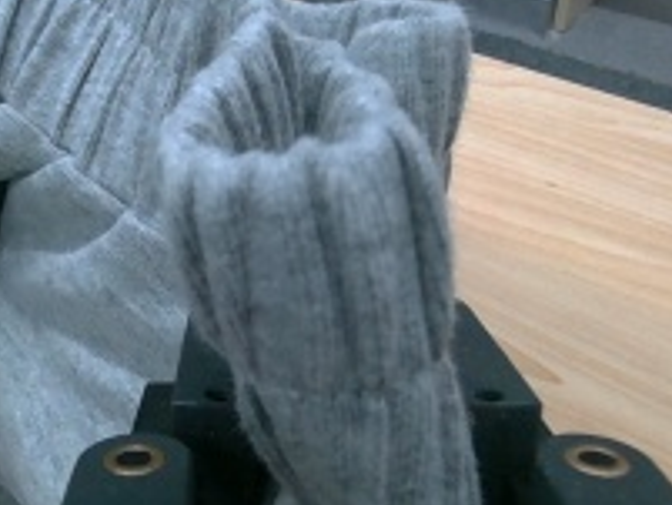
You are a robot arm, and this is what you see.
### How much distance separates the camera from the spot at (5, 252) in centimetres?
Estimated at 14.1 cm.

### distance from camera to the spot at (195, 359) in centimetres?
Close to 9.0 cm.

### Find the distance between the spot at (606, 148) and the spot at (325, 192). I need it in centimetres.
I'd say 35.7 cm.

### Compute the depth of the spot at (205, 443) in camera coordinates. I need it in centimetres.
Looks like 7.7 cm.

### For my depth test, please say which of the spot at (606, 148) and the spot at (653, 18) is the farther object.
Looks like the spot at (653, 18).

### Tell me how far into the scene the spot at (325, 192) sits, measured from the camera. I need it in centimetres.
5.9 cm or so.

